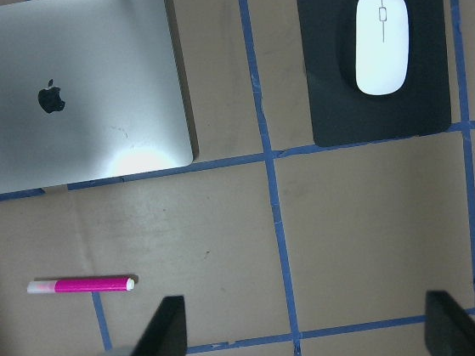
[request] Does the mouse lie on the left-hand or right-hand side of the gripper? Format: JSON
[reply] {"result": "right"}
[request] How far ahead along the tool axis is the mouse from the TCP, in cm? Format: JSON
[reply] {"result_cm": 29}
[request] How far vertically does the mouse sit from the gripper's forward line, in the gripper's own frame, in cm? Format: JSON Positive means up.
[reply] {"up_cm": 15}
